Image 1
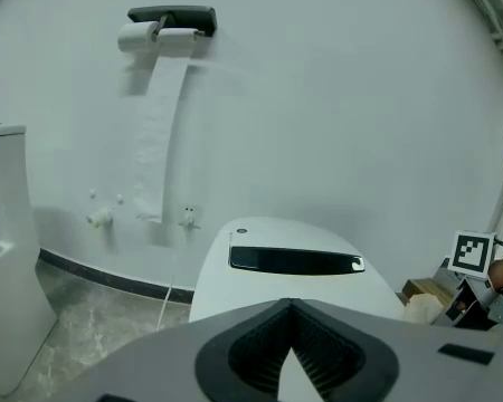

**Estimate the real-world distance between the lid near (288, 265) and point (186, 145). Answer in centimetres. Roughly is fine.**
46 centimetres.

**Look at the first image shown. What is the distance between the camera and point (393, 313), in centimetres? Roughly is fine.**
19 centimetres.

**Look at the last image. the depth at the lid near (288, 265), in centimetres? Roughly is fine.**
28 centimetres.

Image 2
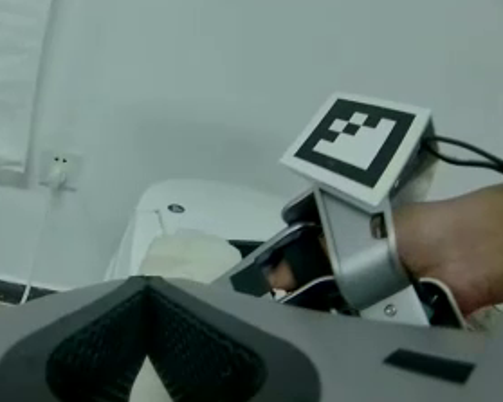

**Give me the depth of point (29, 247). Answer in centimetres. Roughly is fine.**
48 centimetres.

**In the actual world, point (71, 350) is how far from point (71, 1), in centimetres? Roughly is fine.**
51 centimetres.

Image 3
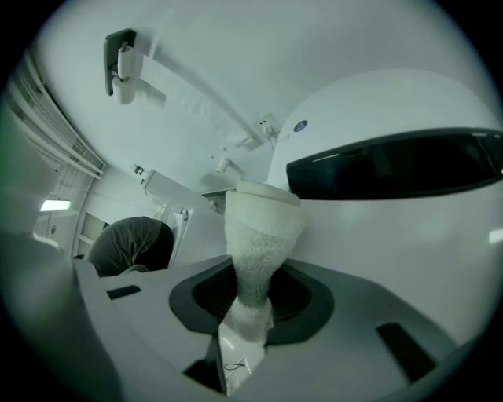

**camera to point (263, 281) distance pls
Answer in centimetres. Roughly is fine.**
8 centimetres.

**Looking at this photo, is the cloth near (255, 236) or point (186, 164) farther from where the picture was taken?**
Point (186, 164).

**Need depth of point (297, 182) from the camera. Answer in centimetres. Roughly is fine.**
12 centimetres.

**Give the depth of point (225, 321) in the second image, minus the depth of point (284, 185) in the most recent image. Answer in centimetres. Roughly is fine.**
-6 centimetres.

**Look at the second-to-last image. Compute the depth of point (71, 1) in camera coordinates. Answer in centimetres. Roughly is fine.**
31 centimetres.

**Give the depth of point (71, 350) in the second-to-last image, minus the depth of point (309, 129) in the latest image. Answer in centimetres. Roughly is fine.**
-6 centimetres.

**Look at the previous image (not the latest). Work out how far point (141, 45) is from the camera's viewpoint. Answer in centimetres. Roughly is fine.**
40 centimetres.

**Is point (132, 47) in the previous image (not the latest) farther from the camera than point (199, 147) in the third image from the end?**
No.

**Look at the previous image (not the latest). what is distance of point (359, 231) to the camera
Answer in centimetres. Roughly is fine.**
13 centimetres.

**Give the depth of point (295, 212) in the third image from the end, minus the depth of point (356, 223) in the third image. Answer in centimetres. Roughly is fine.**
49 centimetres.

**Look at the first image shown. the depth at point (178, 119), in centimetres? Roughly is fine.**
50 centimetres.

